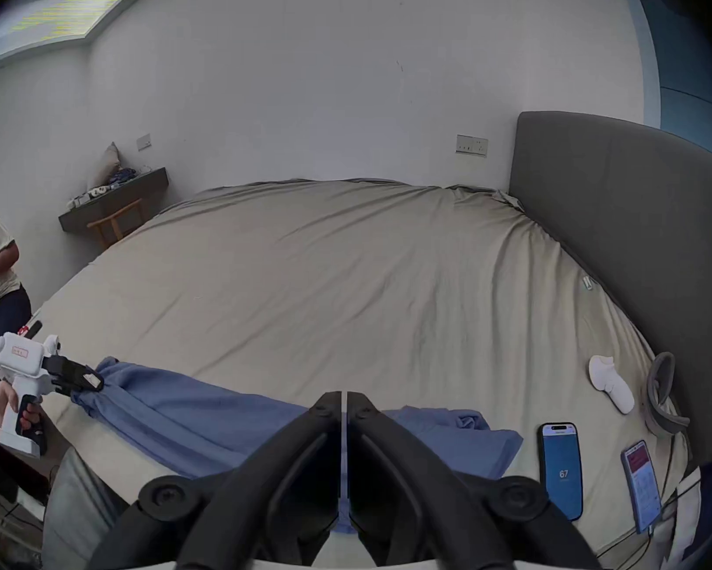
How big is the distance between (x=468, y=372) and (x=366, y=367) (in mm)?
159

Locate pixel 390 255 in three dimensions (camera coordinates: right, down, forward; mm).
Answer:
(88, -76, 629)

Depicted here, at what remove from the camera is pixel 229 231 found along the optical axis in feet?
2.596

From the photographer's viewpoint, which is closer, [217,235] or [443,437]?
[443,437]

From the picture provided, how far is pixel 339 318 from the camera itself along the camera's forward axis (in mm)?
443

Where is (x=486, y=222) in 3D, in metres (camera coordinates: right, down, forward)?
(0.494, -0.238, 0.845)

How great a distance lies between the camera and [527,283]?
52.4 centimetres

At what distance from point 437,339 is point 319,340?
0.648 ft

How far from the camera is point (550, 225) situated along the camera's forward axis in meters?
0.801

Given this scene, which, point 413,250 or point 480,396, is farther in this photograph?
point 413,250

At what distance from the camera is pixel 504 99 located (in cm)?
92.4

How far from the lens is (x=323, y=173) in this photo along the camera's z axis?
52.15 inches

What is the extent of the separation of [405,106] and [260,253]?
106.1 cm

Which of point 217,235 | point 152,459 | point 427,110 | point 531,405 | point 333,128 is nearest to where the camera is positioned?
point 152,459

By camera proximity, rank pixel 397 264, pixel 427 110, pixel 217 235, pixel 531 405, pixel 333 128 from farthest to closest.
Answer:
pixel 333 128
pixel 427 110
pixel 217 235
pixel 397 264
pixel 531 405

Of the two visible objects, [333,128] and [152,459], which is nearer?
[152,459]

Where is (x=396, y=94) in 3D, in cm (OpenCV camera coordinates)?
(21.7, -96.8, 102.3)

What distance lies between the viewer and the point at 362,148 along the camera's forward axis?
1.222 metres

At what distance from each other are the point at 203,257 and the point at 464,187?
4.295 feet

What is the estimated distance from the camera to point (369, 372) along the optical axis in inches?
13.77

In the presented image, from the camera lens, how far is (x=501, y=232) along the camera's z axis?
76.9 centimetres

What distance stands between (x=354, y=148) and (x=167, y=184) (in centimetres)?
139.6

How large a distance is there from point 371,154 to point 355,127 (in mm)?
169
